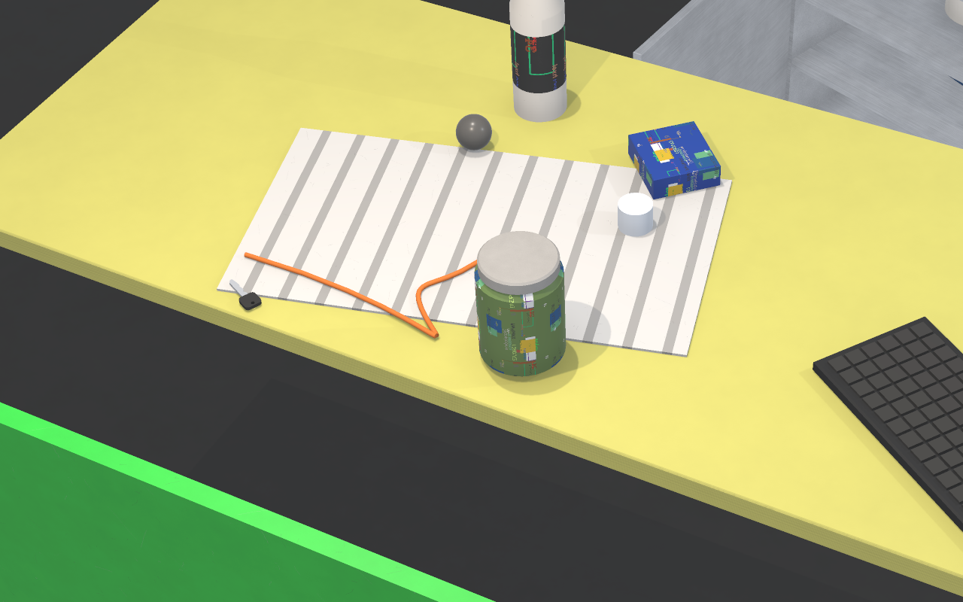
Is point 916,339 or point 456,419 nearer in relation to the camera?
point 916,339

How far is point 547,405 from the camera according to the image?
189.7cm

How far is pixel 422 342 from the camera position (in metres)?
1.97

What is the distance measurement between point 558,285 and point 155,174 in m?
0.55

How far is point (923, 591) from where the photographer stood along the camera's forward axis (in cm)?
288.6

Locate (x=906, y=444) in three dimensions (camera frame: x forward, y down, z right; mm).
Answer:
(1814, 131, 387)

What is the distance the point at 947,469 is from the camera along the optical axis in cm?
179.1

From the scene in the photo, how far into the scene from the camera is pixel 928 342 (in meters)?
1.91

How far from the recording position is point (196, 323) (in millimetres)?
3385

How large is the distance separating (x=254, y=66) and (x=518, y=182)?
1.271 ft

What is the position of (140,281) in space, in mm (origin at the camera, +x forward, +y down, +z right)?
(2059, -20, -353)

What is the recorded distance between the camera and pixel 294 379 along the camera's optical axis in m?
3.27

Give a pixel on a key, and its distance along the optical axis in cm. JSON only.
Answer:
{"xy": [246, 297], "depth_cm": 202.1}

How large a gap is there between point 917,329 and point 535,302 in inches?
14.95

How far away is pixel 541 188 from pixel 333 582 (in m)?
0.66

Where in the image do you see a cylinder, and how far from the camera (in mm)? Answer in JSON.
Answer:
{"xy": [635, 214], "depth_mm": 2048}

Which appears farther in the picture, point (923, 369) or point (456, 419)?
point (456, 419)

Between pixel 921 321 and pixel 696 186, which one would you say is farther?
pixel 696 186

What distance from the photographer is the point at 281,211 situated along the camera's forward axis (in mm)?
2125
